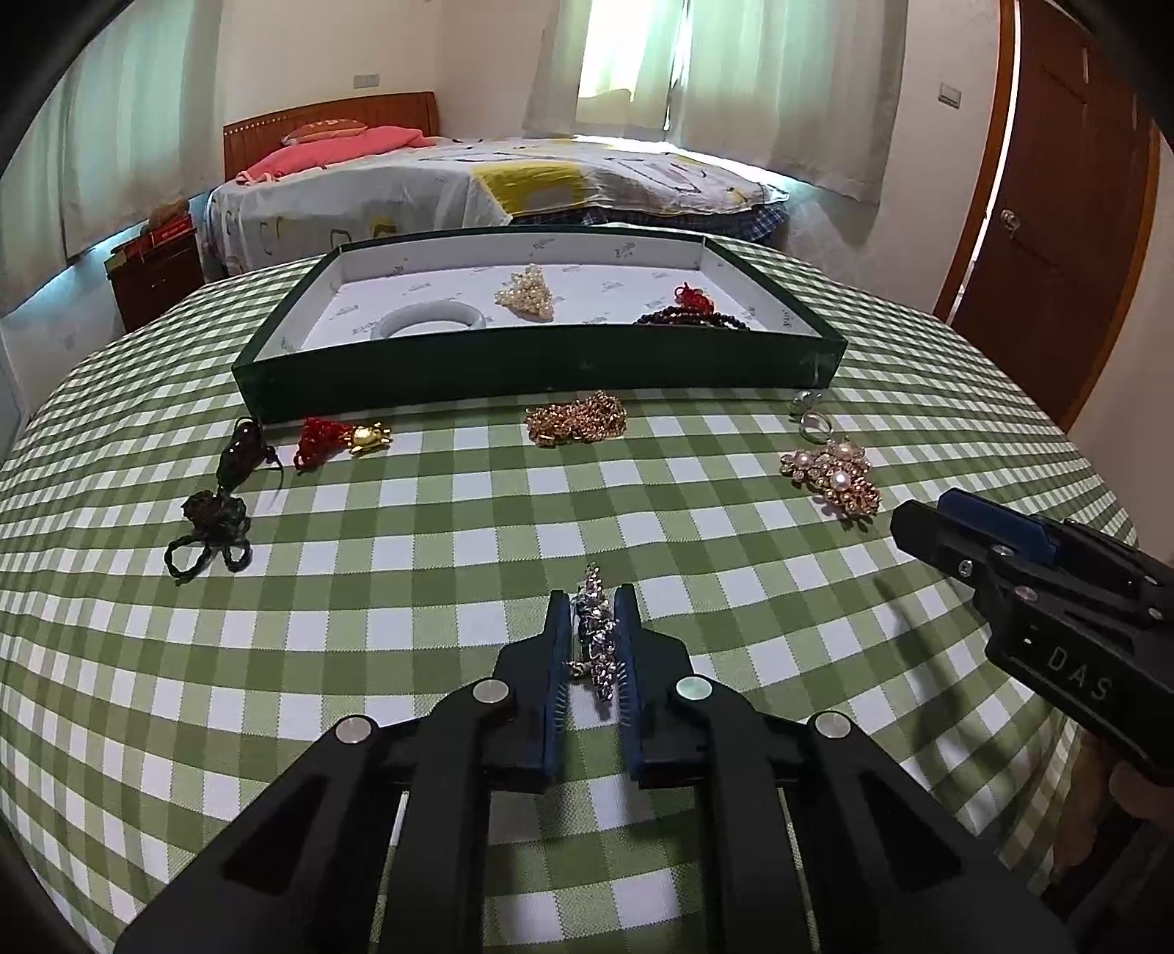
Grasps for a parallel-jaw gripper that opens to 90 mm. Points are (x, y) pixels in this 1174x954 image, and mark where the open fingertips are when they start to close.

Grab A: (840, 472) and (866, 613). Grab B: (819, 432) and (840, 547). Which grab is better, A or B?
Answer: B

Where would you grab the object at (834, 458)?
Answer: [[823, 432], [845, 550]]

